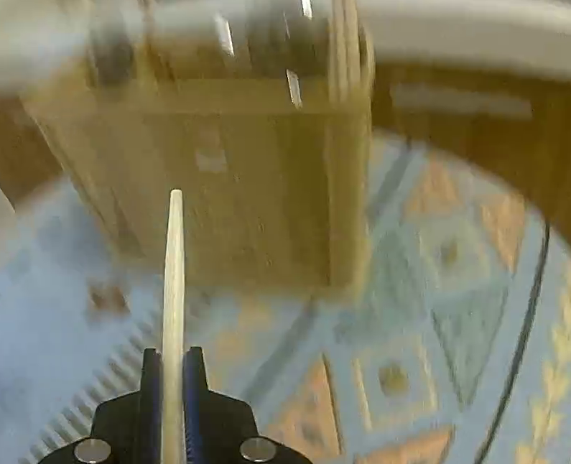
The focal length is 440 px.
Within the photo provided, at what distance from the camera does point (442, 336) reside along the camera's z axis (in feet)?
0.831

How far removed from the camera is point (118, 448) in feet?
0.240

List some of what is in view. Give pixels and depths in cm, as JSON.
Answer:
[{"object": "blue patterned cloth", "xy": [464, 309], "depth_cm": 26.4}, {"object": "basket", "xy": [234, 180], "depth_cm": 21.9}]

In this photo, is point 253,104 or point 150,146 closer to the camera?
point 253,104

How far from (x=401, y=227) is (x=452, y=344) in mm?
98

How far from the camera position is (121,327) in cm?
27.8

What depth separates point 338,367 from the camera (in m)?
0.247

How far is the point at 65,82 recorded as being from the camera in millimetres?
239

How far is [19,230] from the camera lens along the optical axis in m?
0.360

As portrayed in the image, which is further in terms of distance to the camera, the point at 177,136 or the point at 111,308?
the point at 111,308

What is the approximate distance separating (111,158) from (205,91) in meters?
0.078

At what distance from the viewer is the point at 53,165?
583 millimetres

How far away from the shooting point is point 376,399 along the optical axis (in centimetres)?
23.1

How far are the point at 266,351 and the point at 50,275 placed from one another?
0.625 ft

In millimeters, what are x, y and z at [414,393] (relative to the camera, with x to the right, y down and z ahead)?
(76, 88, 231)

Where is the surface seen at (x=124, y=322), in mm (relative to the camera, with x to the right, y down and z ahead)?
(-108, 62, 280)

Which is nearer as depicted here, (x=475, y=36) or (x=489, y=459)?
(x=489, y=459)

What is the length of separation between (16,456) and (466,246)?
0.333m
